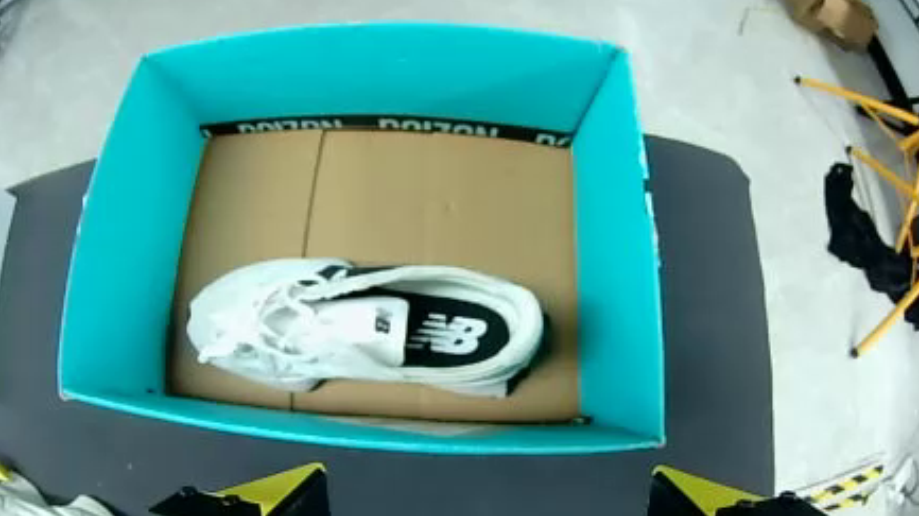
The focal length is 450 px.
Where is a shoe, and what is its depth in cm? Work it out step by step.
Pixel: (291, 323)
Edge pixels: (363, 379), (367, 269)
Size in pixels = √((367 − 363)² + (379 − 269)²) = 110 px
Actual size ≈ 7.6 cm
Depth = focal length × actual size ÷ size in pixels = 450 × 7.6 ÷ 110 = 31.1 cm
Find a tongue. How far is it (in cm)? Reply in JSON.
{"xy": [372, 323], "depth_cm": 29.6}
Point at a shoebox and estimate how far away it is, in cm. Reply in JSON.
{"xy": [480, 149], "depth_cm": 41.8}
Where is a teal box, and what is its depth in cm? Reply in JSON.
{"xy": [552, 90], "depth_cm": 34.5}
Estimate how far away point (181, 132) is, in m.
0.33
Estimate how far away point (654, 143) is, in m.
0.45
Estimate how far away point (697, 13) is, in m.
1.51
